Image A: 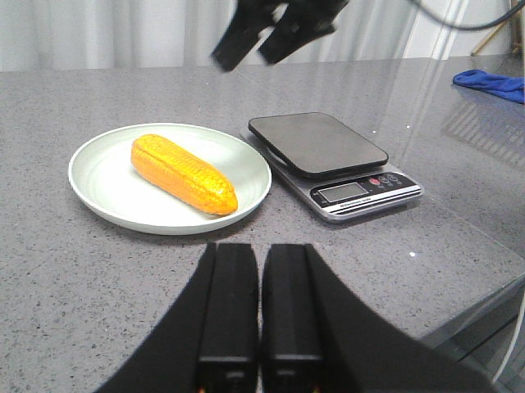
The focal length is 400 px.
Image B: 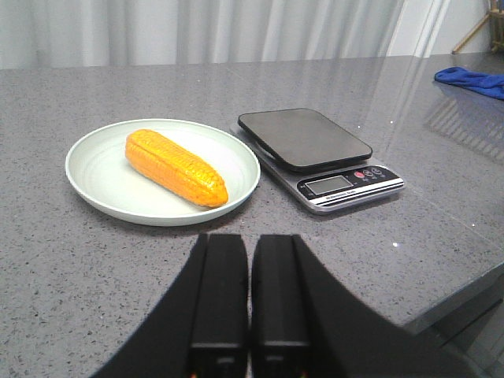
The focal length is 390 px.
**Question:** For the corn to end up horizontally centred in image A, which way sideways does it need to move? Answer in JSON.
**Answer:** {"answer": "right"}

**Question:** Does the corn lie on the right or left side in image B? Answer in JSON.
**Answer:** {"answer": "left"}

